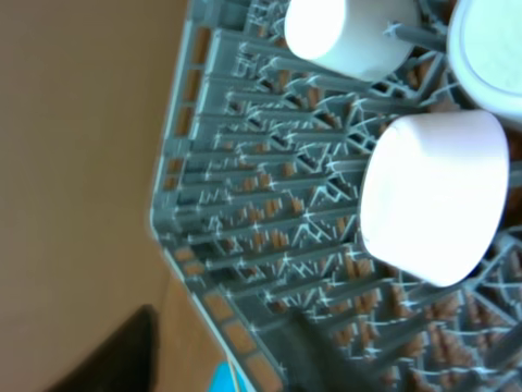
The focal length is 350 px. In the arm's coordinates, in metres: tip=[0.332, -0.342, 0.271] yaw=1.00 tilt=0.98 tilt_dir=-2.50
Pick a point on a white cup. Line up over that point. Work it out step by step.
White cup: at (437, 169)
Going straight down, the gripper lands at: (479, 232)
Gap right in the image ~ -0.024 m
Gap up in the image ~ 0.034 m
Image right, in the arm's axes = (cos(yaw), sin(yaw)) = (cos(1.00), sin(1.00)) = (0.540, 0.841)
Image up, in the arm's axes = (-sin(yaw), cos(yaw)) = (-0.841, 0.540)
Move = gap right * image right + gap up * image up = -0.024 * (0.540, 0.841) + 0.034 * (-0.841, 0.540) = (-0.042, -0.002) m
New position = tip + move = (0.332, -0.342) + (-0.042, -0.002) = (0.290, -0.344) m
Distance to move = sqrt((-0.042)**2 + (-0.002)**2) = 0.042 m
Lined up already (within 0.02 m)? 0.042 >= 0.02, so no
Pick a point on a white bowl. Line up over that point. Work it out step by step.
White bowl: at (508, 47)
Going straight down, the gripper lands at: (479, 232)
Gap right in the image ~ 0.004 m
Gap up in the image ~ 0.099 m
Image right, in the arm's axes = (cos(yaw), sin(yaw)) = (cos(1.00), sin(1.00)) = (0.540, 0.841)
Image up, in the arm's axes = (-sin(yaw), cos(yaw)) = (-0.841, 0.540)
Move = gap right * image right + gap up * image up = 0.004 * (0.540, 0.841) + 0.099 * (-0.841, 0.540) = (-0.081, 0.057) m
New position = tip + move = (0.332, -0.342) + (-0.081, 0.057) = (0.251, -0.285) m
Distance to move = sqrt((-0.081)**2 + 0.057**2) = 0.099 m
Lined up already (within 0.02 m)? 0.099 >= 0.02, so no
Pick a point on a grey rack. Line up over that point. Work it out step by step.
Grey rack: at (283, 273)
Going straight down, the gripper lands at: (479, 232)
Gap right in the image ~ -0.238 m
Gap up in the image ~ -0.116 m
Image right, in the arm's axes = (cos(yaw), sin(yaw)) = (cos(1.00), sin(1.00)) = (0.540, 0.841)
Image up, in the arm's axes = (-sin(yaw), cos(yaw)) = (-0.841, 0.540)
Move = gap right * image right + gap up * image up = -0.238 * (0.540, 0.841) + (-0.116) * (-0.841, 0.540) = (-0.031, -0.263) m
New position = tip + move = (0.332, -0.342) + (-0.031, -0.263) = (0.301, -0.605) m
Distance to move = sqrt((-0.031)**2 + (-0.263)**2) = 0.265 m
Lined up already (within 0.02 m)? 0.265 >= 0.02, so no
